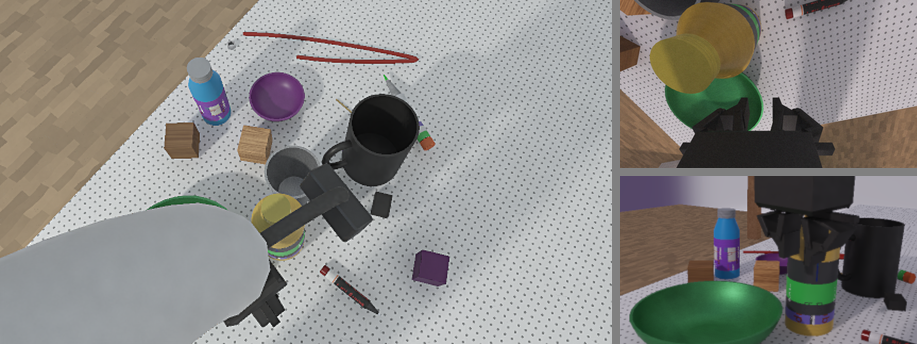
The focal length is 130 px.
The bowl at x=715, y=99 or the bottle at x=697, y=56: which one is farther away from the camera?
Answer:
the bowl
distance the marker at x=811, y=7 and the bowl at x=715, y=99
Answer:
0.226 meters
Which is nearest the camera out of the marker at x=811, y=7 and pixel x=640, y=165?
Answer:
the marker at x=811, y=7
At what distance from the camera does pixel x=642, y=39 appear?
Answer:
0.209 meters
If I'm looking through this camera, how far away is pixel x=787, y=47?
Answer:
0.211 meters
